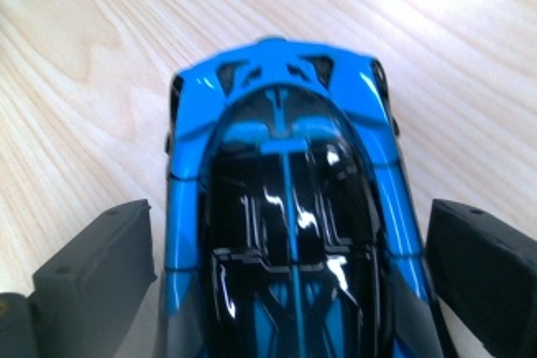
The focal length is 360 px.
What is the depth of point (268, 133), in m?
0.080
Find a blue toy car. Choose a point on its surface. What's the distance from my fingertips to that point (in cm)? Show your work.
Where the fingertips would meet: at (285, 217), depth ≈ 11.2 cm
Blue toy car: at (299, 314), depth ≈ 6.3 cm
Forward = object depth - fingertip depth = 6.3 - 11.2 = -4.9 cm
Right of the fingertips ≈ -0.1 cm
Down from the fingertips ≈ 1.4 cm
Distance = √(forward² + right² + down²) = √((-4.9)² + (-0.1)² + 1.4²) = 5.1 cm
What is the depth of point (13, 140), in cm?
13.9
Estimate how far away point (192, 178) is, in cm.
8.0
